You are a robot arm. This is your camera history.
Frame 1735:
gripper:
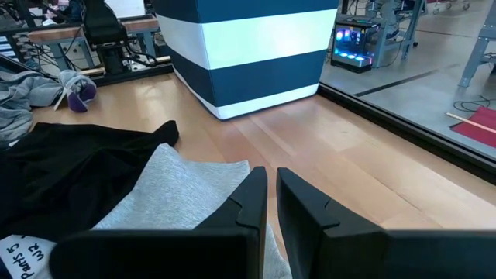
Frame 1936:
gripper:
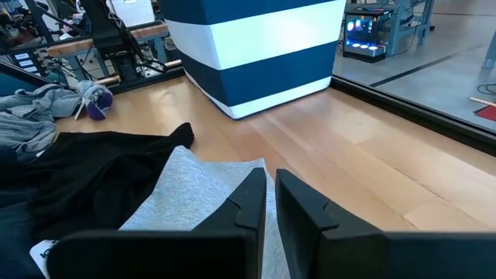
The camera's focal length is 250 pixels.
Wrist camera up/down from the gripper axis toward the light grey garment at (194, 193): down
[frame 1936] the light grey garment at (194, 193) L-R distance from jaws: 6.4 cm to the left
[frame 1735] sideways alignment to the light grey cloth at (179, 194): 7.7 cm to the left
